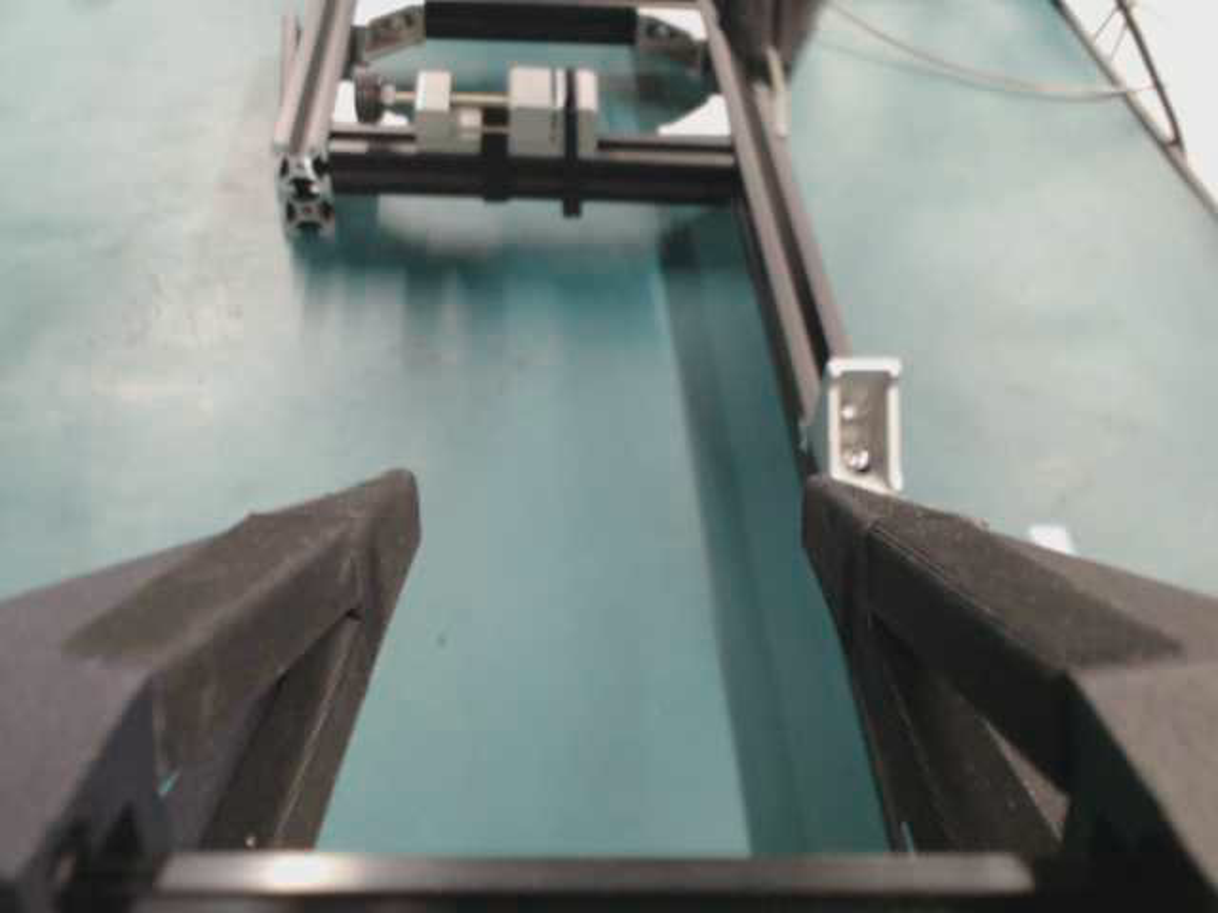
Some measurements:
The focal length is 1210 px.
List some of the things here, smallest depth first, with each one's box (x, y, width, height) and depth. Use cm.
silver metal corner bracket: [807, 358, 97, 137]; 32.4 cm
white clamp block: [508, 67, 57, 91]; 42.1 cm
white clamp block: [415, 70, 66, 84]; 42.5 cm
white clamp block: [575, 68, 24, 90]; 42.6 cm
white cable: [826, 0, 327, 101]; 57.6 cm

